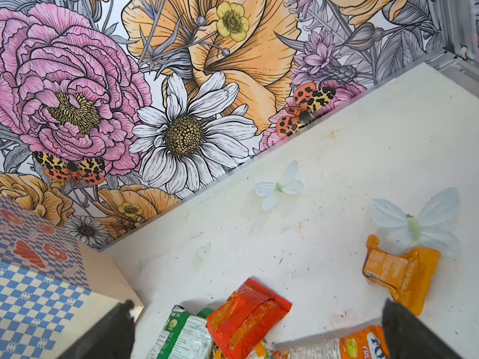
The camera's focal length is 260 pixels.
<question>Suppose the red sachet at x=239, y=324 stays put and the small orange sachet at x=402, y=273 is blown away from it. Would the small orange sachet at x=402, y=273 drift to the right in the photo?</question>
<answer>yes</answer>
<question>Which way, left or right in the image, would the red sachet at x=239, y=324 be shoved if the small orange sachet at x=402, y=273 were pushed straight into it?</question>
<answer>left</answer>
